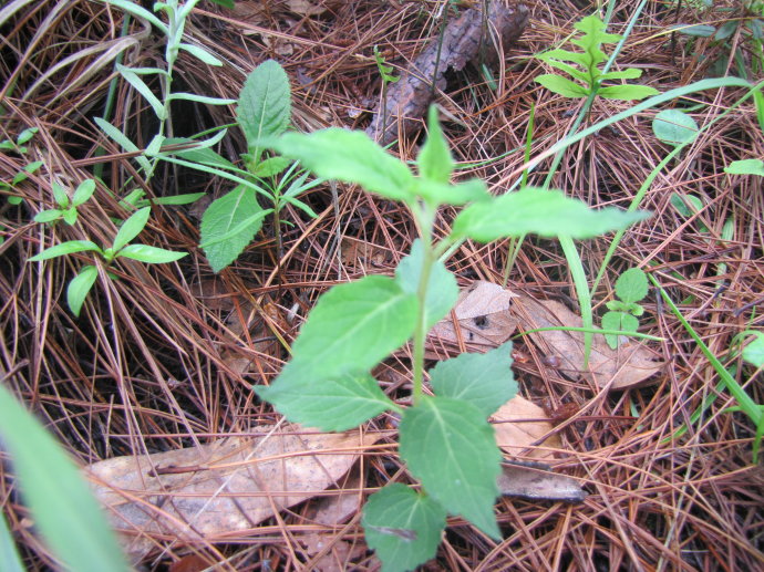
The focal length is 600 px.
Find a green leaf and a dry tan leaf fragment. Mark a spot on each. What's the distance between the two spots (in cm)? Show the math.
Green leaf: pixel (539, 216), depth ≈ 16.6 cm
Dry tan leaf fragment: pixel (218, 484), depth ≈ 24.4 cm
Offset in the image plane ≈ 14.9 cm
Depth offset = 24.4 - 16.6 = 7.8 cm
Total distance = sqrt(offset in the image plane^2 + depth offset^2) = sqrt(14.9^2 + 7.8^2) = 16.8 cm
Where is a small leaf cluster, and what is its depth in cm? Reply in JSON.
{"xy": [259, 173], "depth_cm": 30.2}
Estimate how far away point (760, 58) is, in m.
0.366
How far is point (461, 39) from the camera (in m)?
0.384
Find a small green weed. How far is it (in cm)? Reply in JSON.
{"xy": [107, 256], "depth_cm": 27.0}
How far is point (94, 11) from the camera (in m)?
0.339
